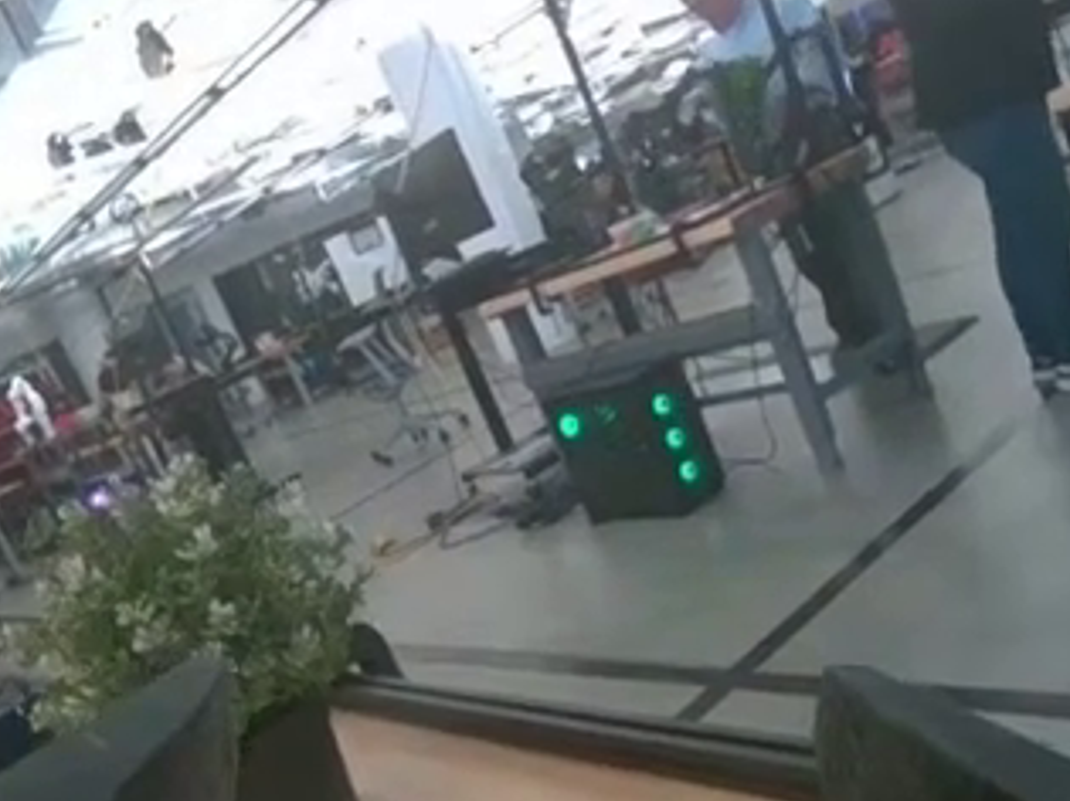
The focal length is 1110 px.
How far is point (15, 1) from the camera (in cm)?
392.9
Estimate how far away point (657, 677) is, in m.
2.479
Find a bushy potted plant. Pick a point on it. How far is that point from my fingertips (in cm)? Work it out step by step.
Where the fingertips would meet: pixel (543, 728), depth ≈ 10.9 cm
Bushy potted plant: pixel (205, 571), depth ≈ 52.8 cm
Ahead = object depth − fingertip depth = 52.8 − 10.9 = 41.9 cm
Right of the fingertips ≈ -12.1 cm
Down from the fingertips ≈ -0.4 cm
Straight-line distance = √(ahead² + right² + down²) = √(41.9² + (-12.1)² + (-0.4)²) = 43.6 cm
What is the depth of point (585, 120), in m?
3.481
